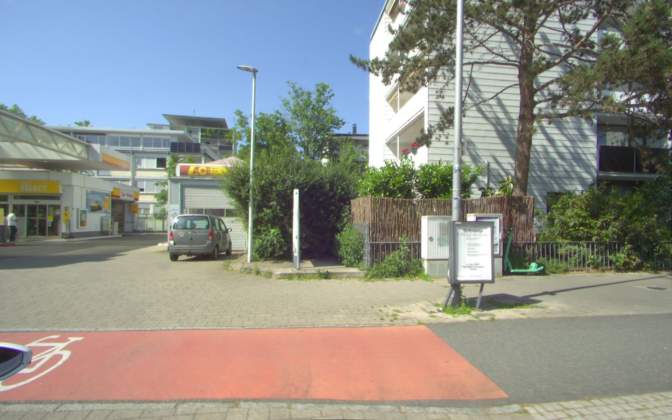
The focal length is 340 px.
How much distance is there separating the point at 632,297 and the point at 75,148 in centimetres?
2789

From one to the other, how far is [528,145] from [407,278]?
7.51m

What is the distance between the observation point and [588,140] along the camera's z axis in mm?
15388

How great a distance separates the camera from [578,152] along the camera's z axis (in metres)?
15.3

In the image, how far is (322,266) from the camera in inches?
353

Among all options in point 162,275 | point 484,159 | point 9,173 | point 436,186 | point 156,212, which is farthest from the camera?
point 156,212

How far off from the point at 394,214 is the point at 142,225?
31775 millimetres

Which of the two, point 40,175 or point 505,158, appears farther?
point 40,175

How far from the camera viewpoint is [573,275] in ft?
28.3

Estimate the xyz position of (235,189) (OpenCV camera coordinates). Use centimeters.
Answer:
(-297, -75, 1004)

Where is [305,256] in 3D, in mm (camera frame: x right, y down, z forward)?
(-960, 1201, 10647)

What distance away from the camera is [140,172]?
1610 inches

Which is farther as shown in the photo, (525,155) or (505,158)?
(505,158)

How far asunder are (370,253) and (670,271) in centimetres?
840

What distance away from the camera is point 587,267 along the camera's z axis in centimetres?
907

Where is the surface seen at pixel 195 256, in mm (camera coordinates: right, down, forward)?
(-5793, 1580, 14133)

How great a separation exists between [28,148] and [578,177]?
102ft

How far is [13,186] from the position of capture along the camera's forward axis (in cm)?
2230

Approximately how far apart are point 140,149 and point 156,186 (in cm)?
596

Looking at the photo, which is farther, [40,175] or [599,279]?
[40,175]

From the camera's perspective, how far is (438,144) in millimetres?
14494

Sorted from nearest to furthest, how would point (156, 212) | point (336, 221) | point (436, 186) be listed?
1. point (436, 186)
2. point (336, 221)
3. point (156, 212)

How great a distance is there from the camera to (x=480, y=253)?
5309 mm
